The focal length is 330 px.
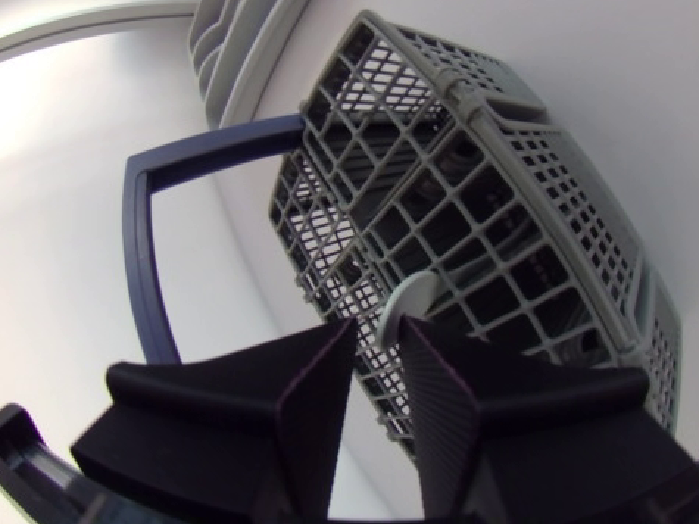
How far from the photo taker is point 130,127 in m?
0.653

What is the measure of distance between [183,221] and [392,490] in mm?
665

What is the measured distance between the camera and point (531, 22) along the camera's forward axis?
14.3 centimetres

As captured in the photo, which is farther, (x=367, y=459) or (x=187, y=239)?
(x=187, y=239)

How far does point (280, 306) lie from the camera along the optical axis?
58.0cm

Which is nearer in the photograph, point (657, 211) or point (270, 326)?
point (657, 211)

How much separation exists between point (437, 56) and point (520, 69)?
0.093 m

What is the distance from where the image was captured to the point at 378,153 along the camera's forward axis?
0.441 ft

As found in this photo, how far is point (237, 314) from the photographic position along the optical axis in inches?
24.33

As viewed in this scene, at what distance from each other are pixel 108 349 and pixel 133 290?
0.559 meters

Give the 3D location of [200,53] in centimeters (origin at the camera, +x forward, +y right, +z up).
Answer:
(47.1, -27.7, 36.4)

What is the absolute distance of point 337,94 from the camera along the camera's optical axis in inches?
5.36

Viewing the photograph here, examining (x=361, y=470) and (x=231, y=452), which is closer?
(x=231, y=452)

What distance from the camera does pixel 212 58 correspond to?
1.442ft

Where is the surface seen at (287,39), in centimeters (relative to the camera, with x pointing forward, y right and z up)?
(33.5, -8.1, 26.7)

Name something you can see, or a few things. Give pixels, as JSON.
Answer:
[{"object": "rounded pale-grey utensil handle", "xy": [409, 298]}]

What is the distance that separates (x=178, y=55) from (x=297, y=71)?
799 mm

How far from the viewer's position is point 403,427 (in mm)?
168
